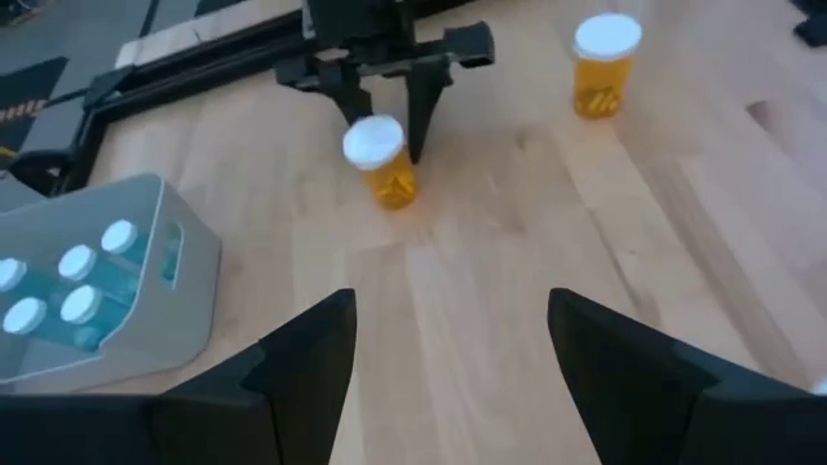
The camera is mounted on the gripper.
**Question:** Gripper needs to face the wide white cap seen at (27, 311). What's the shift across and up/down?
[a] right by 293 mm and down by 98 mm [b] left by 293 mm and down by 98 mm [c] left by 293 mm and up by 98 mm [d] right by 293 mm and up by 98 mm
**Answer:** [b] left by 293 mm and down by 98 mm

**Question:** Approach-axis distance from fingertips to the wide white cap seen at (27, 311), please.
[a] 166 mm [b] 307 mm
**Answer:** [a] 166 mm

**Question:** What's the straight-line gap from fingertip to the bottle seen at (375, 147)?
[a] 118 mm [b] 212 mm
**Answer:** [b] 212 mm

